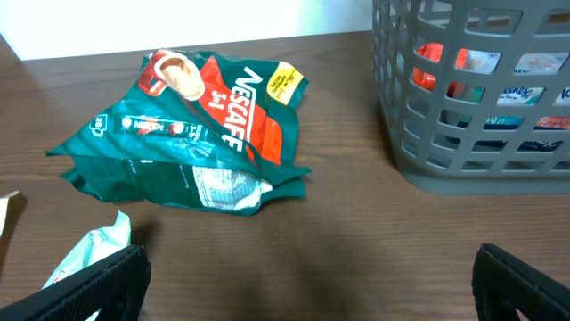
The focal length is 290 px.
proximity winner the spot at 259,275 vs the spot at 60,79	the spot at 259,275
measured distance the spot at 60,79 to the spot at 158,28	0.20 m
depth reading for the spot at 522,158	0.22 m
